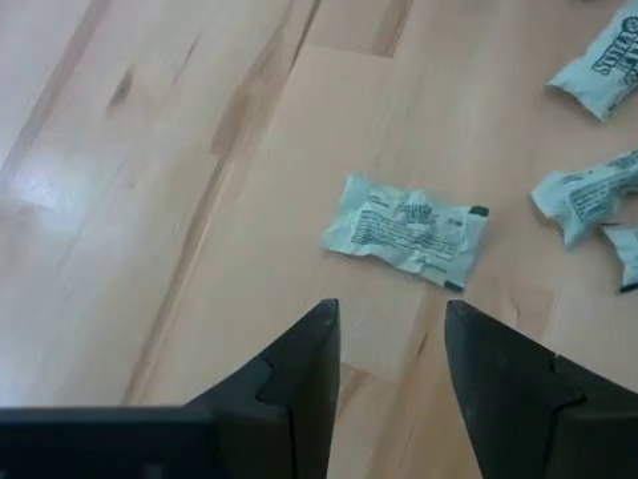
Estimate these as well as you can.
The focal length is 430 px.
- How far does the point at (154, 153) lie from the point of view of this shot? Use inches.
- Along the camera's viewing axis, the point at (154, 153) is 8.1 inches out.
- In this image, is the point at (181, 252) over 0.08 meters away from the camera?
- Yes.
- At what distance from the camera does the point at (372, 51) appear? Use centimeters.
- Seen from the camera, the point at (372, 51) lies at a depth of 19.0 centimeters.
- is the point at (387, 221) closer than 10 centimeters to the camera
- No.
